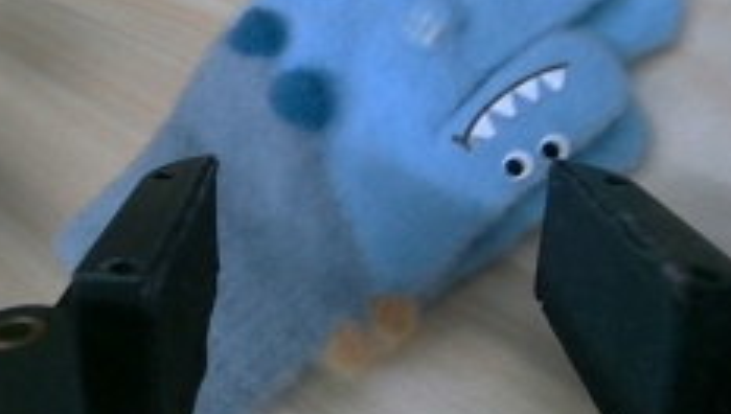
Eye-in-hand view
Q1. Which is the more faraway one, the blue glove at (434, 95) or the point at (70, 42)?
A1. The point at (70, 42) is the more distant one.

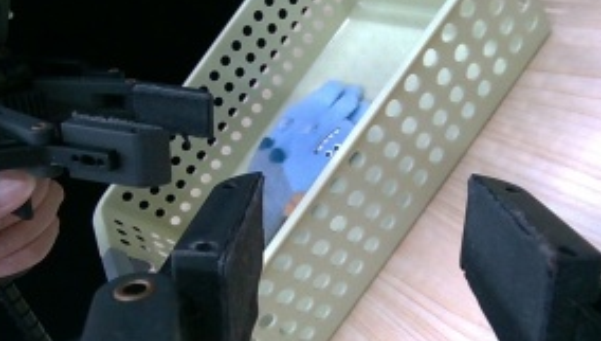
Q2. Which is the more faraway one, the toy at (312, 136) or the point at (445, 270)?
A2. The toy at (312, 136) is the more distant one.

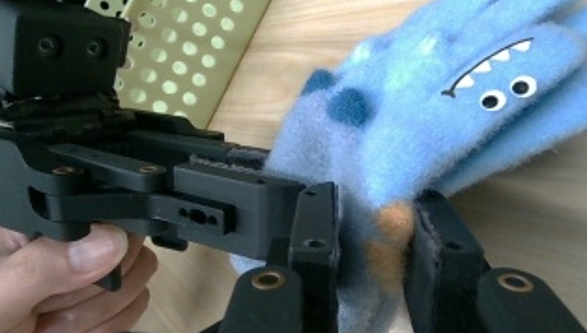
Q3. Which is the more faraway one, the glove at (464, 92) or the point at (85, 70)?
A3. The point at (85, 70) is the more distant one.

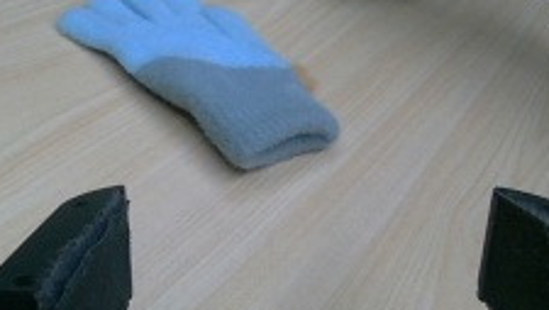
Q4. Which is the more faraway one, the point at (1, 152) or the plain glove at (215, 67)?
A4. The plain glove at (215, 67) is the more distant one.

